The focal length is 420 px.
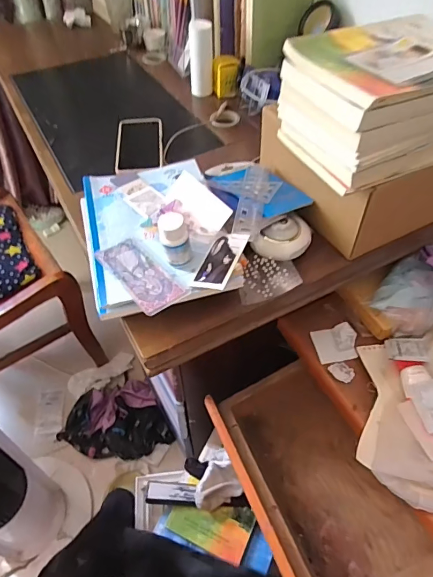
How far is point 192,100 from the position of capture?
935 millimetres

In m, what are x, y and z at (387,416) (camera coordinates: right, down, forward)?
(0.238, 0.178, 0.583)

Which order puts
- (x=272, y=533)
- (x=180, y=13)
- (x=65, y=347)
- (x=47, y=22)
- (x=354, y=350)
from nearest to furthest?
(x=272, y=533), (x=354, y=350), (x=180, y=13), (x=47, y=22), (x=65, y=347)

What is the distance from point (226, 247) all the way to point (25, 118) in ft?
2.002

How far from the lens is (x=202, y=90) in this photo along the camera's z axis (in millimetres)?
909

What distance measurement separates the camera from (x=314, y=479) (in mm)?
708

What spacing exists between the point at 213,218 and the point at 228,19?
1.831 ft

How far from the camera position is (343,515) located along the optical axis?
0.674 metres

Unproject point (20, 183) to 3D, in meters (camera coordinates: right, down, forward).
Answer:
(-0.790, -0.423, 1.677)

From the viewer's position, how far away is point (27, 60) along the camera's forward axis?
1.373 m

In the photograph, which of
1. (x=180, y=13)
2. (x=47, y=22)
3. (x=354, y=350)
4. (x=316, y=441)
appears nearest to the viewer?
(x=354, y=350)

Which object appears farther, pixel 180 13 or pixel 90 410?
pixel 90 410

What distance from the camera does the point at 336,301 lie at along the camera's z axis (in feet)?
2.404

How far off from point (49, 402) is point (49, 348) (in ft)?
1.570

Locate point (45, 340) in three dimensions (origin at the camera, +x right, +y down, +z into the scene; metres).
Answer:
(-0.472, 0.143, 1.154)

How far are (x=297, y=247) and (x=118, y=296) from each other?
247 millimetres

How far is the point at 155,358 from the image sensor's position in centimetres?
50.5

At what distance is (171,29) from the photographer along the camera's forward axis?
1.056 meters

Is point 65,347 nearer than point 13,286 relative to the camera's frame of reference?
No

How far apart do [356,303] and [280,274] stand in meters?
0.192

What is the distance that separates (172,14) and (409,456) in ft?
3.534

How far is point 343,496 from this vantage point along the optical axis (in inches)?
27.04

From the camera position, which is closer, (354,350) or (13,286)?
(354,350)
